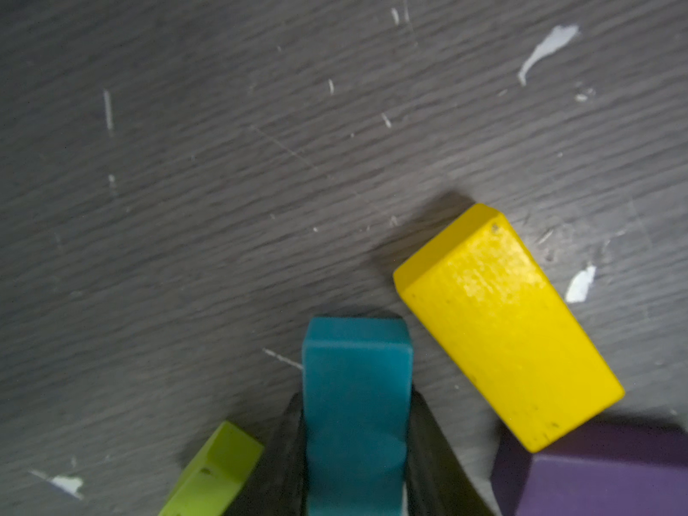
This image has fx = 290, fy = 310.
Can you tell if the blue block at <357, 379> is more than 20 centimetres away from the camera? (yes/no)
no
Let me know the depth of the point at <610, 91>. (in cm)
From the lens, the point at <610, 91> is about 6.8 centimetres away.
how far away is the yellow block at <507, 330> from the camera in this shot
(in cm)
The yellow block at <507, 330> sits 7.0 centimetres from the camera.
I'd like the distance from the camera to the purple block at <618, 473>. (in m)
Looking through the camera, the purple block at <618, 473> is about 0.082 metres away.
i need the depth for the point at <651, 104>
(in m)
In camera coordinates, the point at <651, 104> has a depth of 0.069 metres.
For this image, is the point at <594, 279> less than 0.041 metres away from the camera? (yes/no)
no
